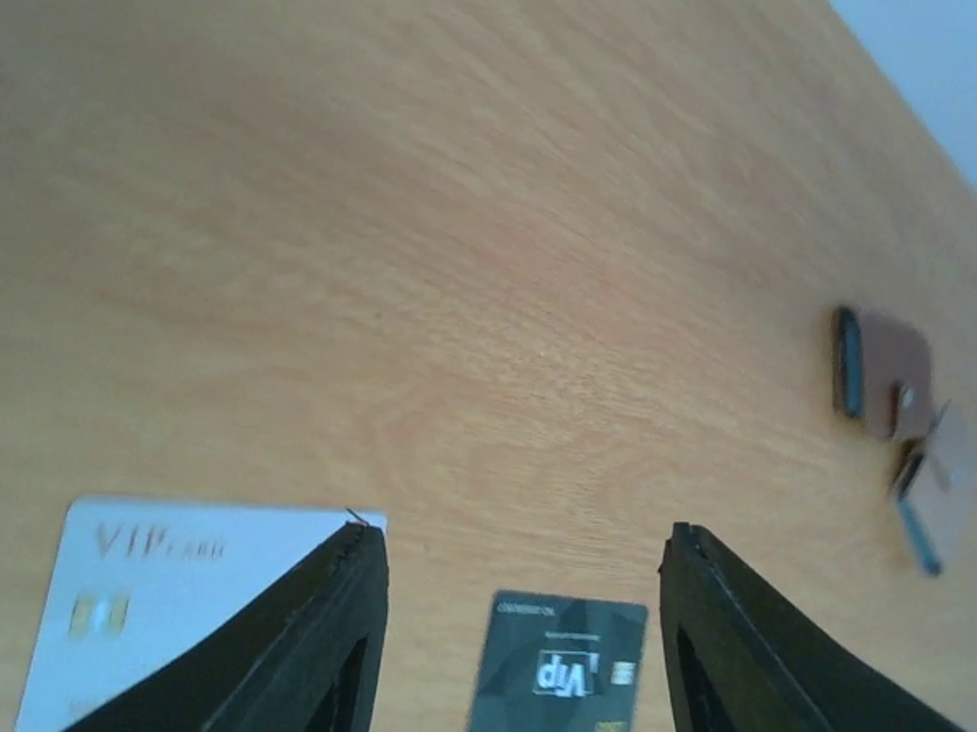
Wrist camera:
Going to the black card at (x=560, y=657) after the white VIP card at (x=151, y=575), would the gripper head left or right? right
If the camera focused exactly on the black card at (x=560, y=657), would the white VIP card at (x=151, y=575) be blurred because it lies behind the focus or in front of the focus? in front of the focus
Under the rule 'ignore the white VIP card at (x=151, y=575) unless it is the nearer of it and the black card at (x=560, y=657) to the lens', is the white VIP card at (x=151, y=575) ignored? no
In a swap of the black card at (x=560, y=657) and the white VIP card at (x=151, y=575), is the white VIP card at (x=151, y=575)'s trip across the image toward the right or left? right
